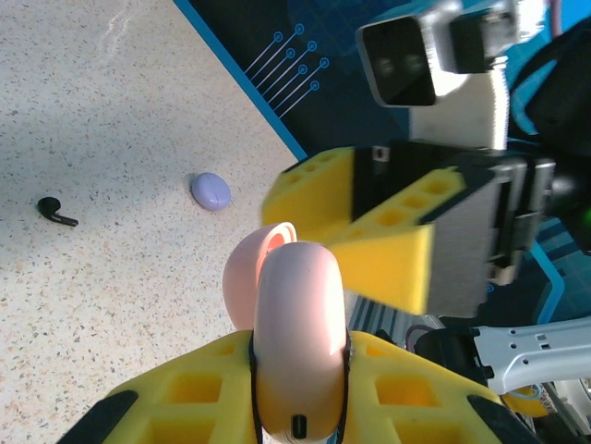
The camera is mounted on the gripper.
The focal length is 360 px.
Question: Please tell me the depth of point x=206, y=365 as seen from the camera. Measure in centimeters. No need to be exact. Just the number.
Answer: 7

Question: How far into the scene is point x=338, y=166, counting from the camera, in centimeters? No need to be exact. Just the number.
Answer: 19

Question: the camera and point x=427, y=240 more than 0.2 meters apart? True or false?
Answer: false

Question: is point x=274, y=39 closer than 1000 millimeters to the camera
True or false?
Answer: true

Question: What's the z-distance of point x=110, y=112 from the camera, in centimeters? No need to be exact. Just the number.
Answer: 39

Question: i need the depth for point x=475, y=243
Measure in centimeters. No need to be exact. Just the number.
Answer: 13

